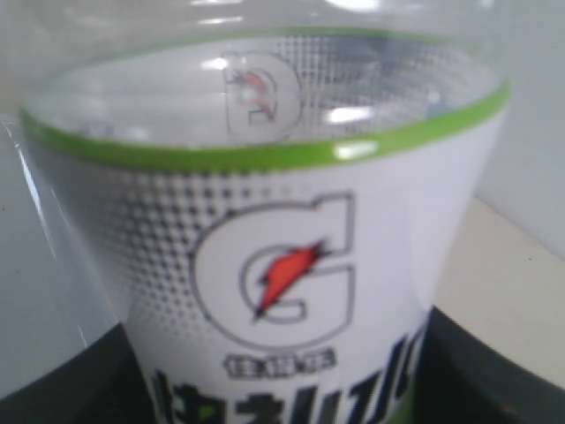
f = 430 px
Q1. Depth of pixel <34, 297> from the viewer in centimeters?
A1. 19.9

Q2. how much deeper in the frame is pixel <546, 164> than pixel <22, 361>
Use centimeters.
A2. 13.5

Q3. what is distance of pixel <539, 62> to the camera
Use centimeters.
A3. 29.5

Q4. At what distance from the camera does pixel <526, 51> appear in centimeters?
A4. 29.9

